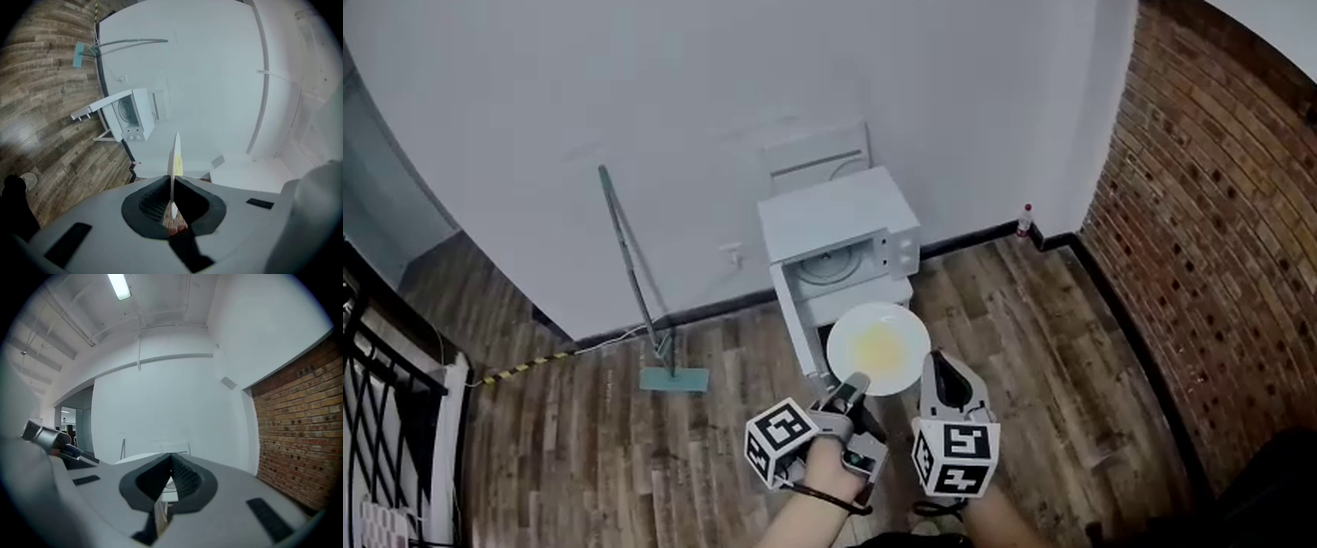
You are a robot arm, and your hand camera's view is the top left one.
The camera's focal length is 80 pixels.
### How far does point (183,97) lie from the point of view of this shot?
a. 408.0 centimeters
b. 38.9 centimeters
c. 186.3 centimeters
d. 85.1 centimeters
d. 85.1 centimeters

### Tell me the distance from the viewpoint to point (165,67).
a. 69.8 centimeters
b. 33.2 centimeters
a. 69.8 centimeters

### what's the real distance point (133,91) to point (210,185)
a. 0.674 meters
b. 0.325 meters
a. 0.674 meters

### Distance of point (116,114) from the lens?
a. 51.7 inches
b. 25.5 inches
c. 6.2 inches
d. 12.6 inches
b. 25.5 inches

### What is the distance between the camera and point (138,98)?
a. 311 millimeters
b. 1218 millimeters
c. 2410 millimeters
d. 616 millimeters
d. 616 millimeters

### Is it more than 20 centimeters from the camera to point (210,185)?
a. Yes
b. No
b. No

